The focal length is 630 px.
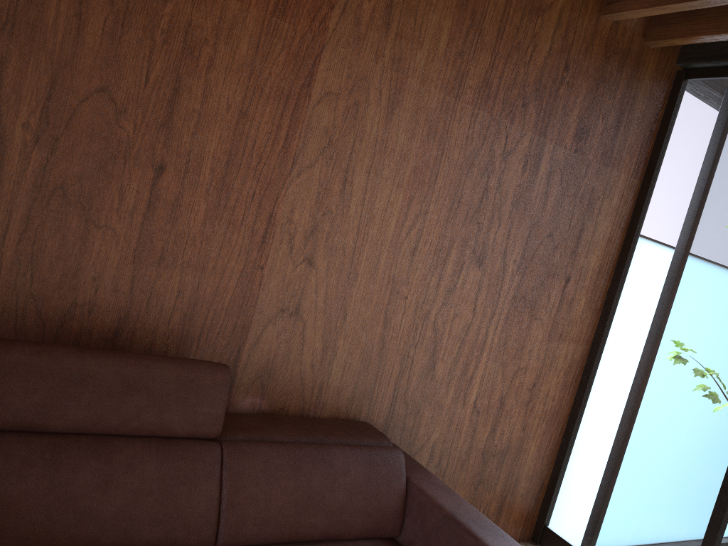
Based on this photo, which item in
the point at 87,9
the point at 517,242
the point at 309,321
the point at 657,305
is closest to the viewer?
the point at 87,9

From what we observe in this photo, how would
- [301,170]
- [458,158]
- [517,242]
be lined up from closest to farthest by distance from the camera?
[301,170] < [458,158] < [517,242]

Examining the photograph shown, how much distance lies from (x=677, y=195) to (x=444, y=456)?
1.49 m

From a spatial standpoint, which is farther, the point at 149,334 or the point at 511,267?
the point at 511,267

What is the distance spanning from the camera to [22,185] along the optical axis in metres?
1.60

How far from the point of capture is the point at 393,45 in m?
2.06

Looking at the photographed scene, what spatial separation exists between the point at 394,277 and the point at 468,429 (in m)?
0.79

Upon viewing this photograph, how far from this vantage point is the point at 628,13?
2428mm

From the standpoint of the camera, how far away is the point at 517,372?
2.70 metres

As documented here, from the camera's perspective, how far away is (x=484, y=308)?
2.52m

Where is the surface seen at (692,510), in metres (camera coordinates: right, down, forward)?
(1.23, 0.90, 2.43)

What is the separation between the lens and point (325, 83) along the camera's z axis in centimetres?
197

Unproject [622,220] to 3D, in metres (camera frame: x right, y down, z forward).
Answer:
(1.12, -0.26, 2.84)

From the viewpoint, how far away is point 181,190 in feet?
5.94

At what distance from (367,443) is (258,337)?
0.51 metres

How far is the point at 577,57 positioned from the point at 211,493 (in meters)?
2.07

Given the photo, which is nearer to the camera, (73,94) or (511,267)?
(73,94)

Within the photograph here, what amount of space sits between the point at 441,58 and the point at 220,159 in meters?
0.86

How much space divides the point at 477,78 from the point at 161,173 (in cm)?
116

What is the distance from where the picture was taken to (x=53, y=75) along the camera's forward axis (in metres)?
1.59

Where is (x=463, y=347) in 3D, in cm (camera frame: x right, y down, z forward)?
(35, 28, 251)

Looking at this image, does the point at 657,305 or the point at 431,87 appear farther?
the point at 657,305

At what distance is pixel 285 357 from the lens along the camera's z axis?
2.11 meters
